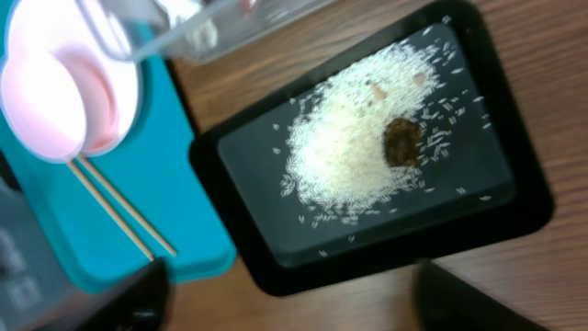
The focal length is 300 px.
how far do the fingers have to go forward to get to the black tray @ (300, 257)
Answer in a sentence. To be level with the black tray @ (300, 257), the gripper must still advance 0.19 m.
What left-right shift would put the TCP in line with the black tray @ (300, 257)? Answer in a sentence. Lining my fingers up with the black tray @ (300, 257) takes a sideways move of 0.01 m right.
